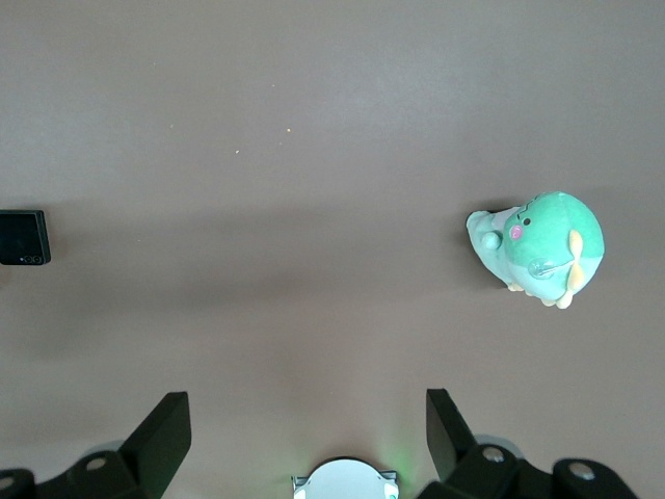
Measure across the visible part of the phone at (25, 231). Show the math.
True size ≈ 8.7 cm
Edge pixels: (25, 210), (25, 265)
Apparent size = 265 − 210 = 55 px
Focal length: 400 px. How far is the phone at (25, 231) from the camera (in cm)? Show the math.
Depth = focal length × true size / apparent size = 400 × 8.7 / 55 = 63.3 cm
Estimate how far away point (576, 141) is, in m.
0.57
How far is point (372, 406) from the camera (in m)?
0.68
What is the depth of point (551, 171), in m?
0.58
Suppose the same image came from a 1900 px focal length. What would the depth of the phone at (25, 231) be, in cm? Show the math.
Depth = focal length × true size / apparent size = 1900 × 8.7 / 55 = 300.5 cm
